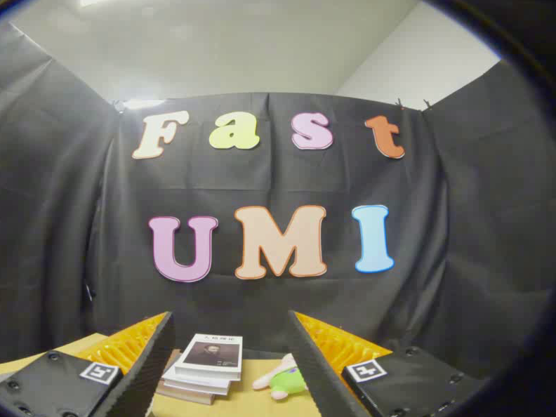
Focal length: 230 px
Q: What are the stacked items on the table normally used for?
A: Reading
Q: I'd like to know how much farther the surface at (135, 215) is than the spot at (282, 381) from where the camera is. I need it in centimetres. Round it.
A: 53
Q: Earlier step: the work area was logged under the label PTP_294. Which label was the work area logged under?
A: PTP_294
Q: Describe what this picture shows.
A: A gripper with two yellow ribbed fingers faces a table holding a stack of books and a green and white object, in front of a black curtain with colourful letters spelling "Fast UMI".
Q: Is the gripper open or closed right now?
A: Open
